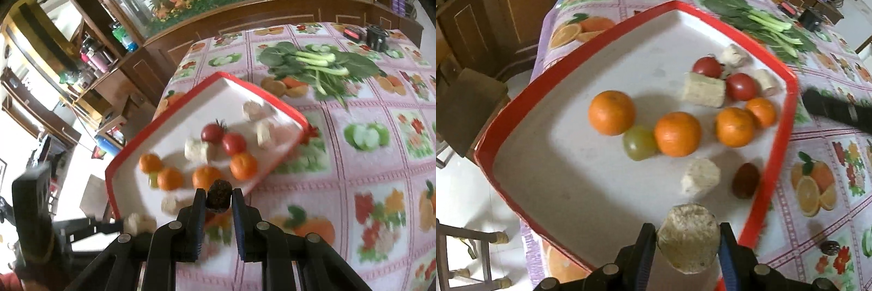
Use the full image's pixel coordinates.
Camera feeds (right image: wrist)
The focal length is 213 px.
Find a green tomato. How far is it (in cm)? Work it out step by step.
Pixel: (638, 142)
Opposite edges: (632, 127), (645, 159)
Span in pixels = sqrt((645 - 632)^2 + (159 - 127)^2) = 35 px
Physical span ≈ 2.4 cm
Distance = focal length * physical span / span in pixels = 213 * 2.4 / 35 = 14.6 cm
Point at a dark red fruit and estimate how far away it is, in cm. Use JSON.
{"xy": [745, 179], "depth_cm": 16.7}
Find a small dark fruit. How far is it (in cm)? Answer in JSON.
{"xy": [828, 247], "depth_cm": 18.5}
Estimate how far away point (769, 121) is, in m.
0.19
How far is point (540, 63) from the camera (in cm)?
18.3
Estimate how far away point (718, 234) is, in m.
0.10
